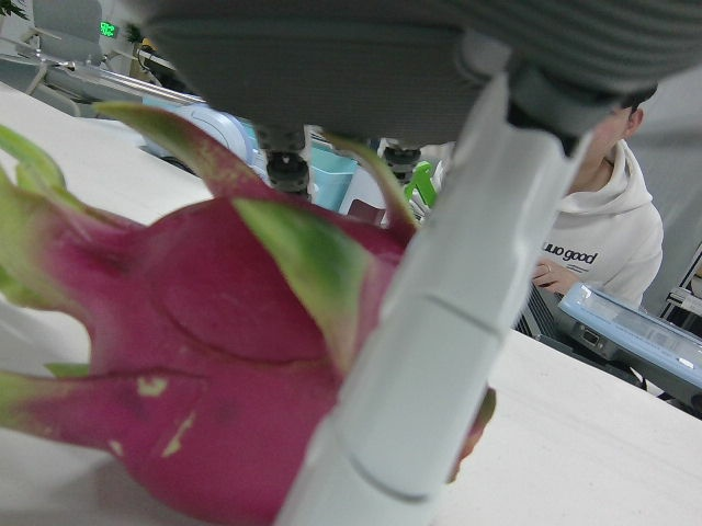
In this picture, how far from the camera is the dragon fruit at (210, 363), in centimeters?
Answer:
I'd say 11.1 centimeters.
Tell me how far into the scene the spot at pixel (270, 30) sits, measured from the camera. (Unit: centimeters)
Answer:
That's 7.4 centimeters.
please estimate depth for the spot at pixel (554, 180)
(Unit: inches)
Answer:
Roughly 2.7 inches from the viewpoint.
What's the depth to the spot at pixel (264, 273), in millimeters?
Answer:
115 millimeters, roughly.
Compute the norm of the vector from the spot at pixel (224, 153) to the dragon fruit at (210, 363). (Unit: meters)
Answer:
It comes to 0.064 meters.
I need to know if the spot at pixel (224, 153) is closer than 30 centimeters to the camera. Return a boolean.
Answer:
true
